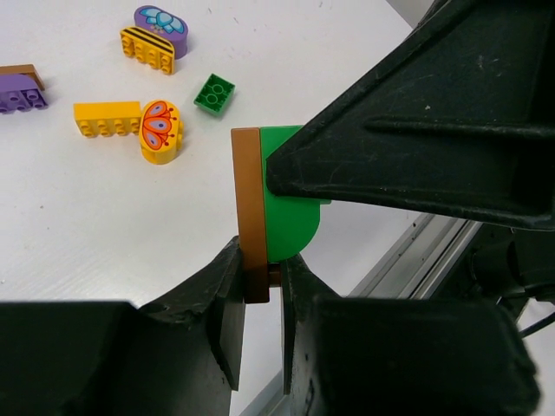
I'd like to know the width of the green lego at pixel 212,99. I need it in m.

It measures about 0.035m.

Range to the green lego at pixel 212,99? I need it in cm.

40.2cm.

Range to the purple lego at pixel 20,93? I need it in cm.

The depth is 33.3cm.

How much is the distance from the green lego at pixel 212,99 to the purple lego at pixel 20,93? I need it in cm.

About 19.1cm apart.

